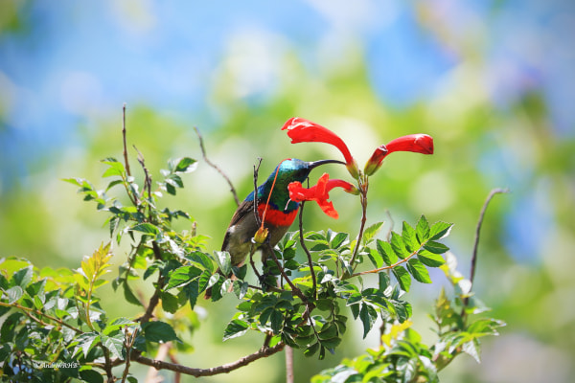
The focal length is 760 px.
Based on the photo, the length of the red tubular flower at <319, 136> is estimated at 4.7 centimetres.
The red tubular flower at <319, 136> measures 1.0 centimetres across.
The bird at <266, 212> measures 3.6 centimetres across.
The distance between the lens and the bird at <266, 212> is 51.8 centimetres.
